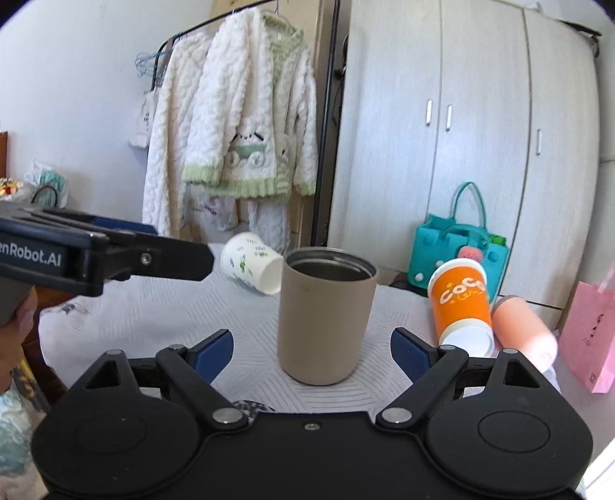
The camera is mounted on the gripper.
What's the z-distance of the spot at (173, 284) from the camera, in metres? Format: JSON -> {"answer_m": 0.368}
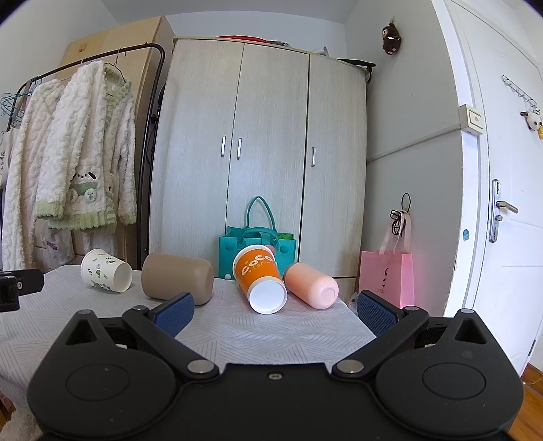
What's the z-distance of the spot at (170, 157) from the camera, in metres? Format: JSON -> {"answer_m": 1.008}
